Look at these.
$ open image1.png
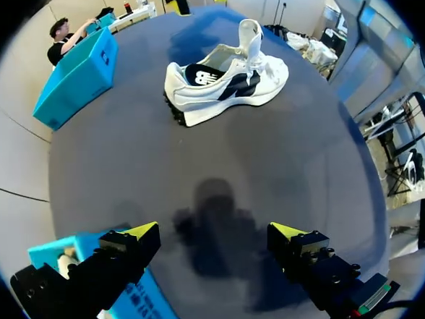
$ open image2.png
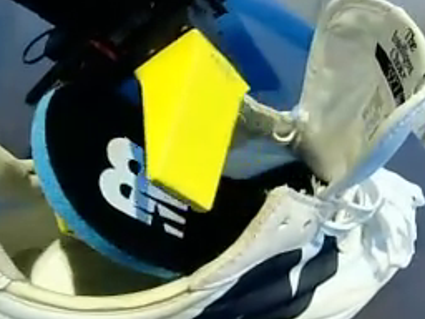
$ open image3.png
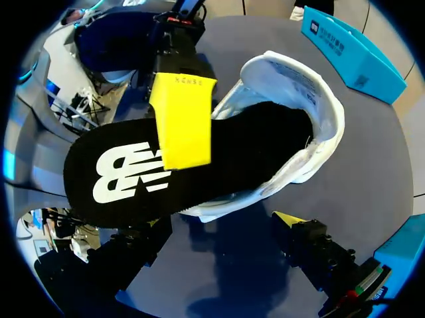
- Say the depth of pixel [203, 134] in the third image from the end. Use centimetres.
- 29.3 cm
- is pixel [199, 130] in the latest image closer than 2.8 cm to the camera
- No
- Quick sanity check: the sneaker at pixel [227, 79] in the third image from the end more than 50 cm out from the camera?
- No
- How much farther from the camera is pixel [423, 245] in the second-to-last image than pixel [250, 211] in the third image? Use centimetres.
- 9.8 cm
